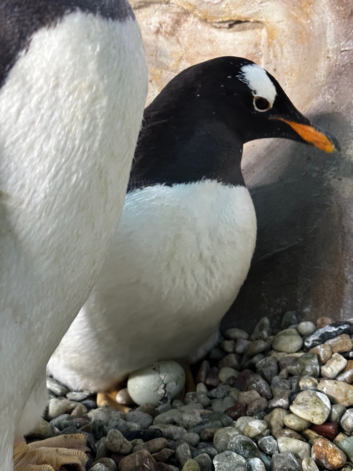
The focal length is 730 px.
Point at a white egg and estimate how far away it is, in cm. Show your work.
Position in the image: (156, 382)
Opposite edges: (128, 392), (184, 372)
Size in the image = sqrt((184 - 128)^2 + (392 - 372)^2) = 59 px
True size ≈ 6.7 cm
Distance = focal length * true size / size in the image = 730 * 6.7 / 59 = 82.9 cm
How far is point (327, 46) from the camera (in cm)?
96.5
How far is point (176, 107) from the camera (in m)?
0.835
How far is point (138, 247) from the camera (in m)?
0.749
